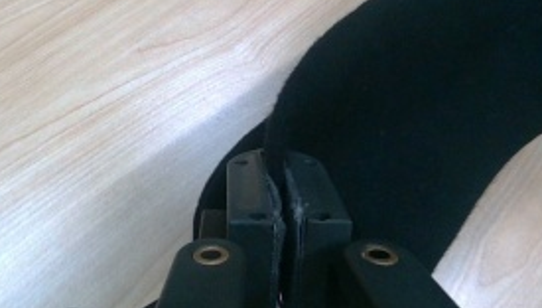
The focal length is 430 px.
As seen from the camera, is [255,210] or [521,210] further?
[521,210]

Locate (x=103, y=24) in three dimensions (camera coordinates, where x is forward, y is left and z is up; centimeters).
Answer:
(25.4, 10.2, 7.8)

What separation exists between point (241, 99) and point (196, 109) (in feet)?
0.090

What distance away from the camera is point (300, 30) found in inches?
11.21

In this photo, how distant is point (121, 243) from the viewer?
0.198m

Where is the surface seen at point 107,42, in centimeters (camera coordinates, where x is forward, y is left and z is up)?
(24.9, 9.7, 6.6)

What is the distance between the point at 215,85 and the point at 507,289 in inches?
7.58

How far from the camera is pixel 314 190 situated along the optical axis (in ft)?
0.301

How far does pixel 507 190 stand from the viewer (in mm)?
262

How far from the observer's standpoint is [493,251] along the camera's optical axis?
0.242 metres

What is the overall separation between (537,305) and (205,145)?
0.634 ft

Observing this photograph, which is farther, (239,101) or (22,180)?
(239,101)

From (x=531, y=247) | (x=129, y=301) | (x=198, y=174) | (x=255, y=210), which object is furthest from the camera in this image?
(x=531, y=247)

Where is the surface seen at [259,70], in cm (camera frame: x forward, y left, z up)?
(26.3, 0.8, 5.1)

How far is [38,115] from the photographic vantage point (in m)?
0.219

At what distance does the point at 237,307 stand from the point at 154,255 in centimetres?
15.0

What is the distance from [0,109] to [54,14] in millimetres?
70

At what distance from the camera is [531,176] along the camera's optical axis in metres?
0.271

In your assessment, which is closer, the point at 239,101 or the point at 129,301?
the point at 129,301

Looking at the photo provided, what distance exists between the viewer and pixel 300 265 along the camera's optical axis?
0.266 ft

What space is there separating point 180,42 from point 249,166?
0.178m

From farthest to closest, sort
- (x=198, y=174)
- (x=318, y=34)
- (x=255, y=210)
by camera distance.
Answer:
(x=318, y=34) → (x=198, y=174) → (x=255, y=210)

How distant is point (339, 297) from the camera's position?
0.079 m
